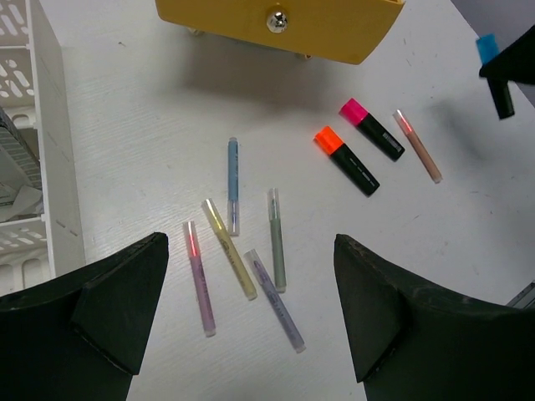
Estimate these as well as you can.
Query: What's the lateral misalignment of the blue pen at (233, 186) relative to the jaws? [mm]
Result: 28 mm left
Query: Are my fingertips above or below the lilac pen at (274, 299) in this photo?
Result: Above
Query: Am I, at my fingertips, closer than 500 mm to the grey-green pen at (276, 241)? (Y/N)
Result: Y
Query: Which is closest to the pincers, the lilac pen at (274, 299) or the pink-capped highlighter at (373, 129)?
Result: The lilac pen
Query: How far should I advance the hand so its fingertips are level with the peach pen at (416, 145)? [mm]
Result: About 280 mm
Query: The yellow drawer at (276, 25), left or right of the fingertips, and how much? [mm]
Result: 17 mm right
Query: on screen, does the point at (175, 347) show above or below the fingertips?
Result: Below
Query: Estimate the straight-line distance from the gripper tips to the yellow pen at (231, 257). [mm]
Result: About 212 mm
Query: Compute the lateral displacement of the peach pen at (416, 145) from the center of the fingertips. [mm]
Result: 226 mm right
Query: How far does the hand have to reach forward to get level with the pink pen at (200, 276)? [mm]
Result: About 75 mm
